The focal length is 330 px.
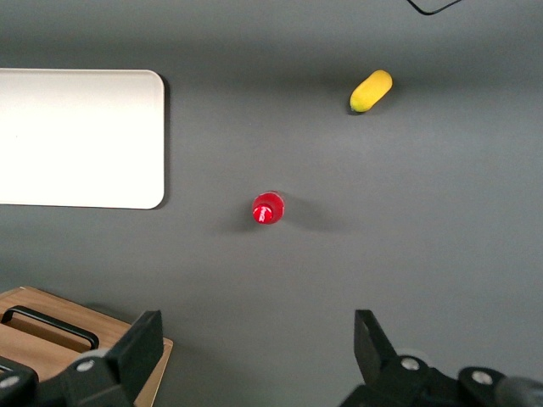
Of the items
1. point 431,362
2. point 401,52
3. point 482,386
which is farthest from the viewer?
point 431,362

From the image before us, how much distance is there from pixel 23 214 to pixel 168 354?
0.415 m

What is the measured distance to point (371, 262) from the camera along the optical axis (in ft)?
2.099

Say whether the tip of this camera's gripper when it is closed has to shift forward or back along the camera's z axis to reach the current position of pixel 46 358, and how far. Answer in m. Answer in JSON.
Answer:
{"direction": "forward", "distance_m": 0.327}

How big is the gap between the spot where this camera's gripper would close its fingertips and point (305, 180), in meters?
0.492

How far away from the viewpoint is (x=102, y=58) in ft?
2.069

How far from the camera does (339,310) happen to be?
651mm

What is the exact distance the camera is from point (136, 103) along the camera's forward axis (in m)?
0.634

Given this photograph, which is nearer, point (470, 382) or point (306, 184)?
point (470, 382)

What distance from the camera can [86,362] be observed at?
10.4 cm

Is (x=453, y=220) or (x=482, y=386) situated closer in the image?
(x=482, y=386)

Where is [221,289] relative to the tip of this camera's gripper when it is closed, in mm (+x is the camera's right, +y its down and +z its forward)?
(-100, 120, 504)

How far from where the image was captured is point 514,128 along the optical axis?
1.988 ft

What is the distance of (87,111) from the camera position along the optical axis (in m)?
0.641

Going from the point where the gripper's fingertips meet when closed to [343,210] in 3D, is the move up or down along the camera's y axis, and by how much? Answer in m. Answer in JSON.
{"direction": "up", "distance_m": 0.040}

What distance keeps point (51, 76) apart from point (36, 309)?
45.1 cm

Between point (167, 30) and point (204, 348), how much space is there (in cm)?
63.6

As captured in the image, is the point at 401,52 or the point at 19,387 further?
the point at 401,52

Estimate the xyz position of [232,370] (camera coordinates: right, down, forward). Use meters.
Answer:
(-0.090, 0.347, 0.673)

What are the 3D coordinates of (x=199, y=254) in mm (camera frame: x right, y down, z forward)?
(-152, 102, 655)

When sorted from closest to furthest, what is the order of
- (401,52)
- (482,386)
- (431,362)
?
1. (482,386)
2. (401,52)
3. (431,362)

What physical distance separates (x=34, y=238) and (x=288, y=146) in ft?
1.829

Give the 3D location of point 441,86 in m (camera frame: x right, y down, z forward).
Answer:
(0.310, -0.220, 0.606)

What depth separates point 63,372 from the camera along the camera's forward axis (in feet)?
0.315

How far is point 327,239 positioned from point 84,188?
1.635 ft

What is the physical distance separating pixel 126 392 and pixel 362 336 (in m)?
0.085

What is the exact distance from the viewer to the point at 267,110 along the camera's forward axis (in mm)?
624
